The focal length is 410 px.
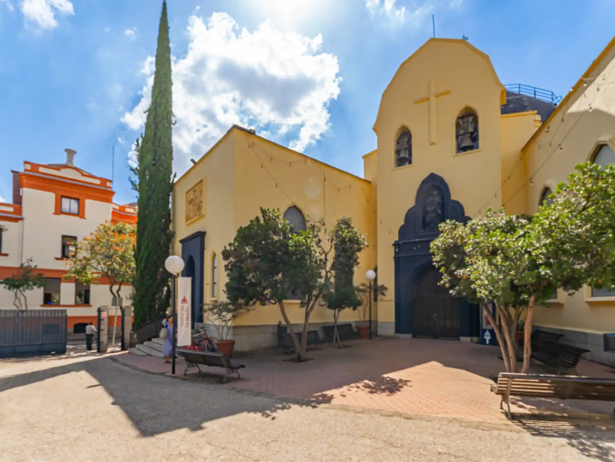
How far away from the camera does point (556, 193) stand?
6.76 m

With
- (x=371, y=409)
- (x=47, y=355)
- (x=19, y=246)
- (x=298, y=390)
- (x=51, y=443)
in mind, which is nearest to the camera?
(x=51, y=443)

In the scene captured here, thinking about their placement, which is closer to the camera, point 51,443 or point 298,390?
point 51,443

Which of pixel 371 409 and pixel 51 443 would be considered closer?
pixel 51 443

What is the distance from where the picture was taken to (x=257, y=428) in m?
6.26

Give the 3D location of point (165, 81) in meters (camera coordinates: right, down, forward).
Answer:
(-7.27, -7.66, 20.86)

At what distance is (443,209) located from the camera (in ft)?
58.2

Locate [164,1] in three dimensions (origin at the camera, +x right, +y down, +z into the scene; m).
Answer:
(-7.87, -12.59, 22.44)

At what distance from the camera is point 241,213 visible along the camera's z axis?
593 inches

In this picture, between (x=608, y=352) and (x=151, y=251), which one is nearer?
(x=608, y=352)

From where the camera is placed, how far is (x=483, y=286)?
24.6ft

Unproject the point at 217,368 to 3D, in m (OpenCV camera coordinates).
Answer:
(-2.53, 3.88, 11.48)

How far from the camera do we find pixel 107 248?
68.2 feet

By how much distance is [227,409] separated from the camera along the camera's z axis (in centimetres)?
733

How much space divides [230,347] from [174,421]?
673 centimetres

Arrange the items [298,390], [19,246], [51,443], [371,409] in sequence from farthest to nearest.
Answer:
[19,246], [298,390], [371,409], [51,443]

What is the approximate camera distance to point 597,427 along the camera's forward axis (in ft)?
19.7

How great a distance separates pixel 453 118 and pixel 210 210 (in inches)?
438

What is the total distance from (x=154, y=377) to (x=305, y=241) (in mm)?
5505

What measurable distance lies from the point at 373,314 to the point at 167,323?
401 inches

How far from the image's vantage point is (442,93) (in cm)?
1801

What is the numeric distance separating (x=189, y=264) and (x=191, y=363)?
8226 millimetres

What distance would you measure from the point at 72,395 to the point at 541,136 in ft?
53.7
